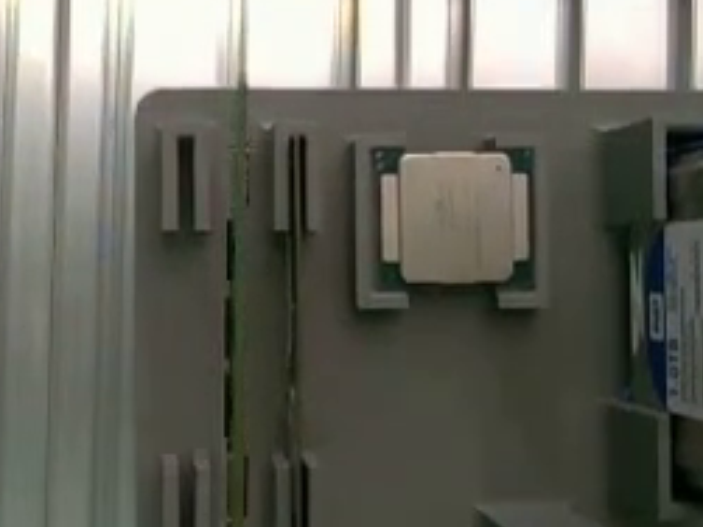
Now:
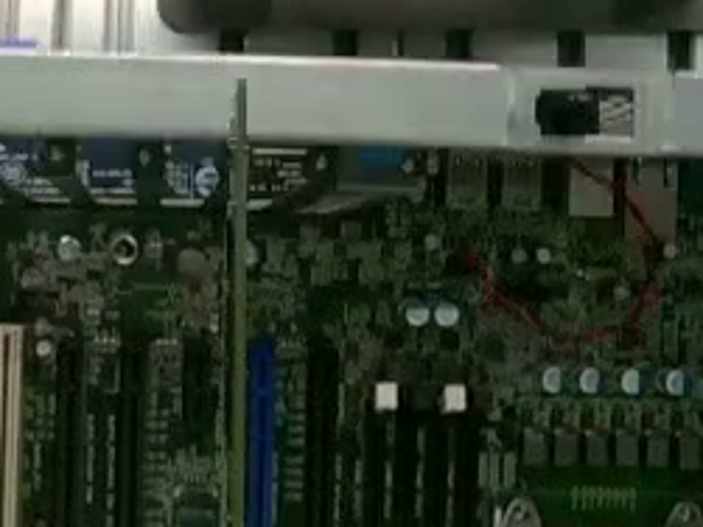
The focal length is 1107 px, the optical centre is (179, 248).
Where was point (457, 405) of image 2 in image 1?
out of view
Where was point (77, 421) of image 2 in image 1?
out of view
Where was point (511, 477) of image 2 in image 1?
out of view
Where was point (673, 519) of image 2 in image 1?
out of view
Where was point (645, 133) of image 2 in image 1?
out of view
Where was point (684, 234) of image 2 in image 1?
out of view
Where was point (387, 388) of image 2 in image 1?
out of view
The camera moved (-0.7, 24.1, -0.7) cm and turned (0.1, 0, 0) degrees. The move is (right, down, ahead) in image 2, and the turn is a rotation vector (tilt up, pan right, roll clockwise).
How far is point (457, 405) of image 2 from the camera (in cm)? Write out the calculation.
Same point in image 1: out of view, so can't triangulate
Depth by eye ~ 34.5 cm
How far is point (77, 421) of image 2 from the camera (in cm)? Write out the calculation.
Same point in image 1: out of view, so can't triangulate
Depth by eye ~ 35.5 cm
